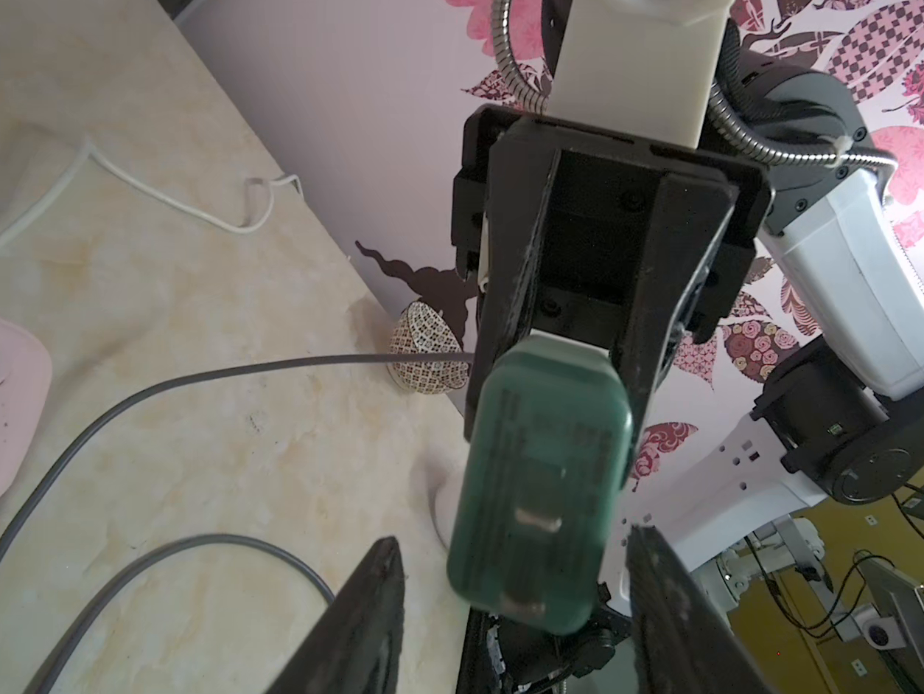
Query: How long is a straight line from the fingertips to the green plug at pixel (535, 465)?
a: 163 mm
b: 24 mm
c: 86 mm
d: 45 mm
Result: b
